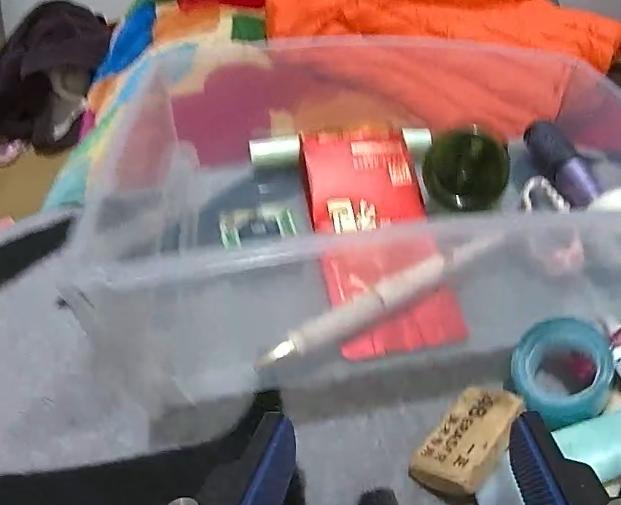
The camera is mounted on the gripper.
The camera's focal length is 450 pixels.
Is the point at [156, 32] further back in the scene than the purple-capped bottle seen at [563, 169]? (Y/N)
Y.
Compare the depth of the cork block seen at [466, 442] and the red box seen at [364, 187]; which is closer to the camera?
Should be the cork block.
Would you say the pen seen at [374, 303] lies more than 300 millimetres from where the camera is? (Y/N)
N.
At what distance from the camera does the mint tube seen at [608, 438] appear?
It's 11.0 centimetres away.
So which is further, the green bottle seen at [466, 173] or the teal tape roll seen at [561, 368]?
The green bottle is the more distant one.
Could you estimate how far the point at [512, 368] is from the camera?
Roughly 14.5 centimetres.
